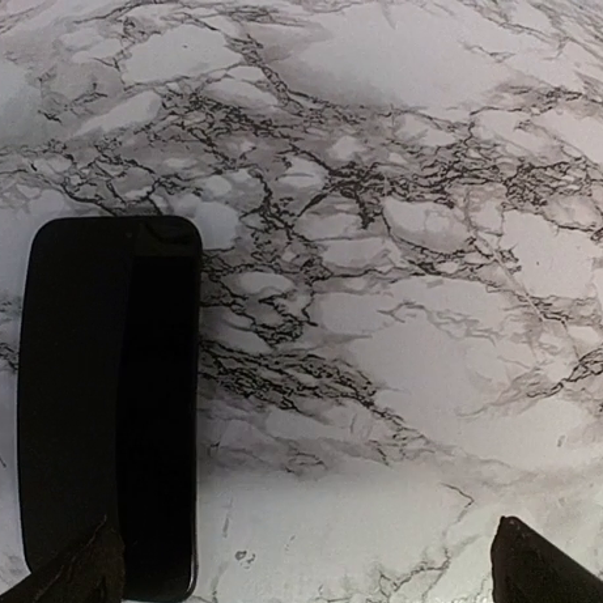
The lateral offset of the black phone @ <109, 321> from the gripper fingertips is 7.2 cm to the left.
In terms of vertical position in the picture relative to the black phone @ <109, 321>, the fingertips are further down.
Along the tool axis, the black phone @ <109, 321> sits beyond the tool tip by 7.6 cm.
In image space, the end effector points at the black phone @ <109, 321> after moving up.
